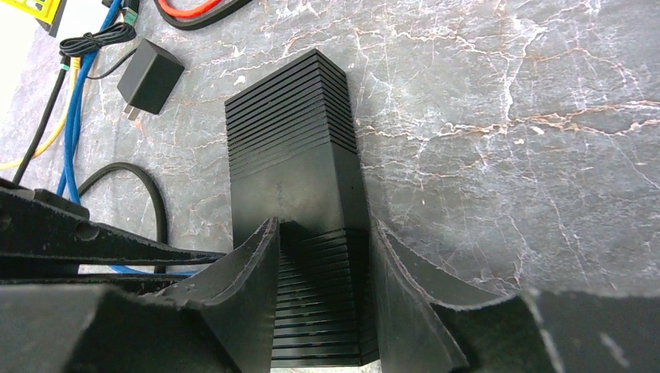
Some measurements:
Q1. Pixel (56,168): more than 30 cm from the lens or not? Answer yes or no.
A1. Yes

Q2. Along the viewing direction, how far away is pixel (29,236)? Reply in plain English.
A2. The camera is 12.1 cm from pixel (29,236).

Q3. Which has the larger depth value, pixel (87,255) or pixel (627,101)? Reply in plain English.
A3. Pixel (87,255) is the more distant one.

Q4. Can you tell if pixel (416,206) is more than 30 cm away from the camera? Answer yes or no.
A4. No

